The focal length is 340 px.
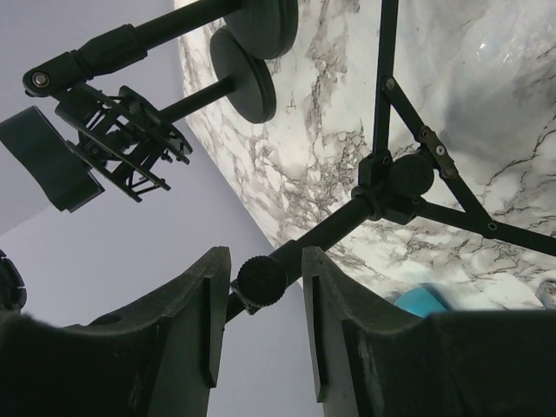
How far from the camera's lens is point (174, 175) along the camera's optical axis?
78.8 centimetres

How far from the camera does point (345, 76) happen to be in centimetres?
25.3

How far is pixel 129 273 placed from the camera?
72.8 cm

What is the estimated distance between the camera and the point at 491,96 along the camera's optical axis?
17.2cm

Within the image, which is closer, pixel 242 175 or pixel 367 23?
pixel 367 23

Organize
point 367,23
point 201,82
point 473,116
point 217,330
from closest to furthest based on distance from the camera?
point 217,330 < point 473,116 < point 367,23 < point 201,82

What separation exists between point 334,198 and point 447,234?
0.145 meters

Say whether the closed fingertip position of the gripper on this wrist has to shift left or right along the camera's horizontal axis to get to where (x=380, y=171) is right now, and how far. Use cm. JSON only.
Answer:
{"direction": "right", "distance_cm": 6.1}

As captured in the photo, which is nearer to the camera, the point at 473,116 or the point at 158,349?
the point at 158,349

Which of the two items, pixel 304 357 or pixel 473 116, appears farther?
pixel 304 357

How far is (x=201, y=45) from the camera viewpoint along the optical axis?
0.446m

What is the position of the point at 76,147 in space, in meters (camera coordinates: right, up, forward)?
(-0.131, 0.041, 0.217)

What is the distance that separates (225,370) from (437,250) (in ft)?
1.958

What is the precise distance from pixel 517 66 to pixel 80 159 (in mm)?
332

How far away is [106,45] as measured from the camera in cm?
23.3

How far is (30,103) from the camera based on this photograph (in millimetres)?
452

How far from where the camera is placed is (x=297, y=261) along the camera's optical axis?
158mm

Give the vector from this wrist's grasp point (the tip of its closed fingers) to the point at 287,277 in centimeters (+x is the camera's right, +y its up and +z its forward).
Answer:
(0.9, -1.0, 0.3)

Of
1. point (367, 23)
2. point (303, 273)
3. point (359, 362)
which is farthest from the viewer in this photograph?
point (367, 23)

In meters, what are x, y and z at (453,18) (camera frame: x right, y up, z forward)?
(0.085, 0.094, 0.166)

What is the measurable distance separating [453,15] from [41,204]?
794 mm

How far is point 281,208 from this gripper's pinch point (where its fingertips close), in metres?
0.407

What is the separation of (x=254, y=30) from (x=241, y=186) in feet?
1.362

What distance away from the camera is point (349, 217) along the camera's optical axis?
7.18 inches

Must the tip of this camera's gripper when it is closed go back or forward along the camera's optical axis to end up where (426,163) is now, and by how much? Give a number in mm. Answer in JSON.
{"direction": "forward", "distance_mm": 26}

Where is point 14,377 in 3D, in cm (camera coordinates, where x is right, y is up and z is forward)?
(-2.7, -1.7, 3.4)

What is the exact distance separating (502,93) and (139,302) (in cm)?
18.5
